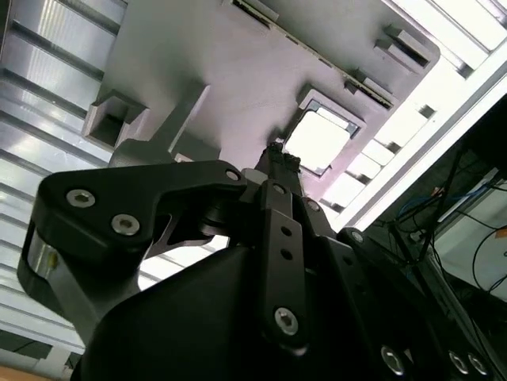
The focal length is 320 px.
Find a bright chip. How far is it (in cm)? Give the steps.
Pixel: (318, 140)
Opposite edges: (301, 164), (330, 121)
Size in the image = √((330 − 301)² + (164 − 121)²) = 52 px
True size ≈ 4.3 cm
Distance = focal length × true size / size in the image = 320 × 4.3 / 52 = 26.5 cm
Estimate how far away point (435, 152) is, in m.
0.287
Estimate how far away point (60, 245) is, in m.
0.071
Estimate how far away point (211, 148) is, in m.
0.281
